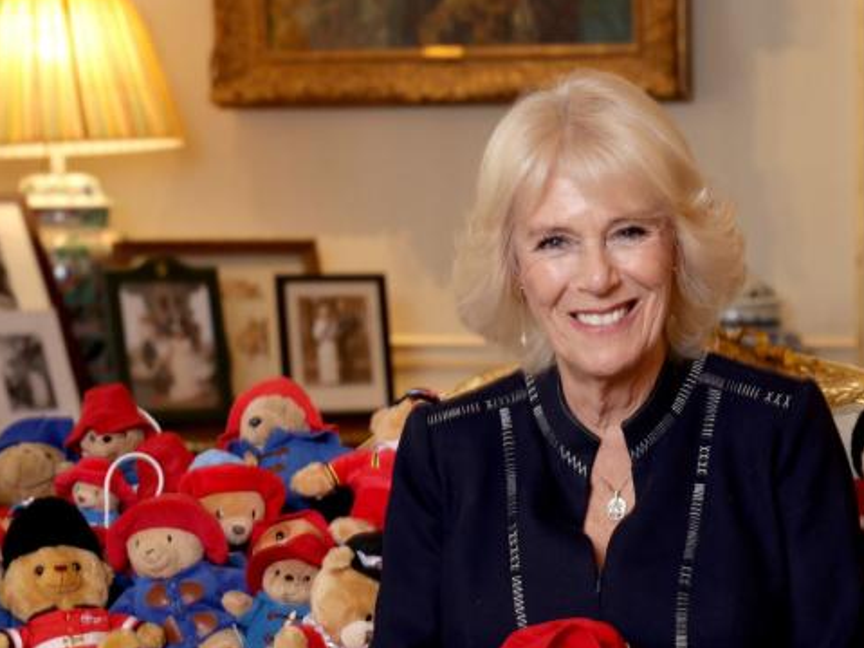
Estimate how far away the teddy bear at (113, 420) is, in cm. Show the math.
Opposite edges: (70, 432), (161, 431)
True span ≈ 13.4 cm
Span in pixels = √((161 − 70)² + (432 − 431)²) = 91 px
Focal length ≈ 1910 px
Depth = focal length × true span / span in pixels = 1910 × 13.4 / 91 = 281.3 cm
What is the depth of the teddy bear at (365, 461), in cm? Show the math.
Opposite edges: (306, 500), (438, 397)
True span ≈ 23.8 cm
Span in pixels = √((438 − 306)² + (500 − 397)²) = 167 px
Depth = focal length × true span / span in pixels = 1910 × 23.8 / 167 = 272.2 cm
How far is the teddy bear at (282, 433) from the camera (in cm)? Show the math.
Opposite edges: (240, 393), (330, 461)
True span ≈ 16.7 cm
Span in pixels = √((330 − 240)² + (461 − 393)²) = 113 px
Depth = focal length × true span / span in pixels = 1910 × 16.7 / 113 = 282.3 cm
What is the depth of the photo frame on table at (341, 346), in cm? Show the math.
Opposite edges: (334, 274), (334, 418)
True span ≈ 34.7 cm
Span in pixels = 418 − 274 = 144 px
Depth = focal length × true span / span in pixels = 1910 × 34.7 / 144 = 460.3 cm
